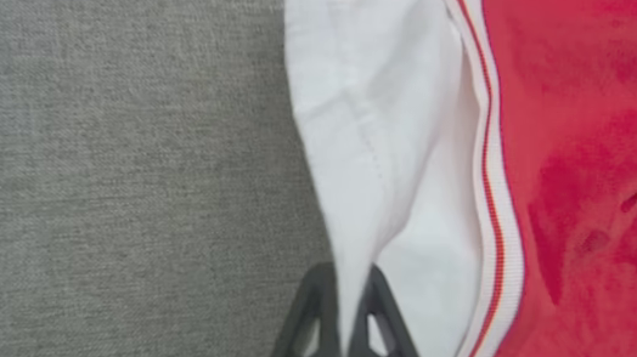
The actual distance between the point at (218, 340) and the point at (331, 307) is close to 3.3 inches.
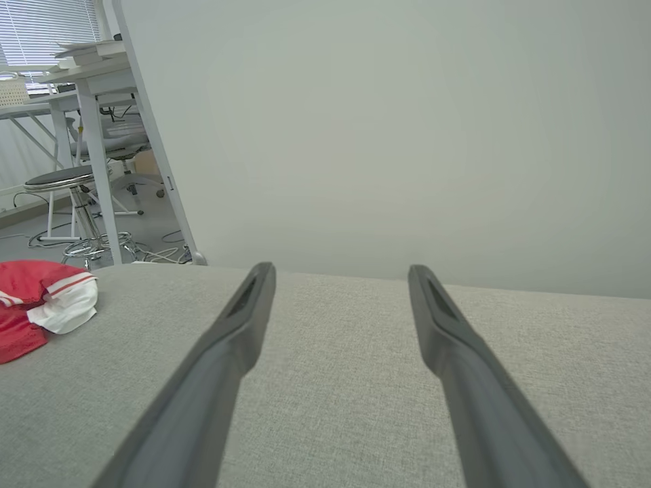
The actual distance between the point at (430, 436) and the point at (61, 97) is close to 79.0 inches.
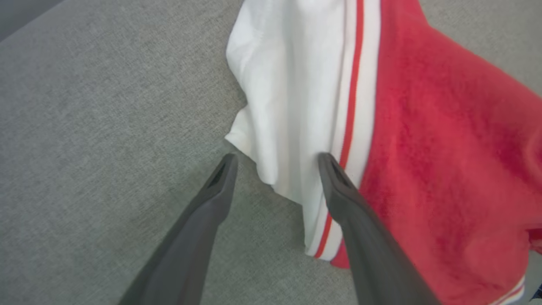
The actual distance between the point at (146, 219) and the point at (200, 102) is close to 2.8 inches.
